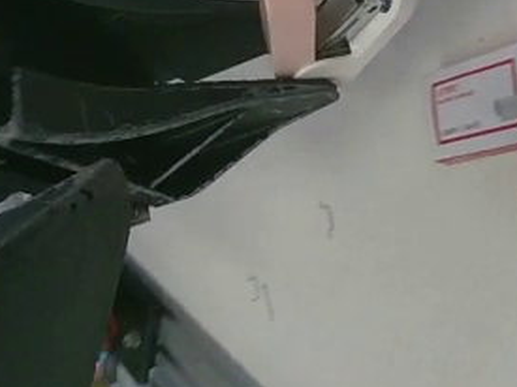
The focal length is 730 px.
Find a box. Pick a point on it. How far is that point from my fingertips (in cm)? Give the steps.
Where the fingertips would meet: at (330, 172), depth ≈ 14.9 cm
Box: at (516, 98), depth ≈ 27.7 cm
Ahead = object depth - fingertip depth = 27.7 - 14.9 = 12.8 cm
Right of the fingertips ≈ 6.9 cm
Down from the fingertips ≈ -1.3 cm
Total distance = √(ahead² + right² + down²) = √(12.8² + 6.9² + (-1.3)²) = 14.6 cm
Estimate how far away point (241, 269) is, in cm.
44.6
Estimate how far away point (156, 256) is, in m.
0.53
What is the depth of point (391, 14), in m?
0.26
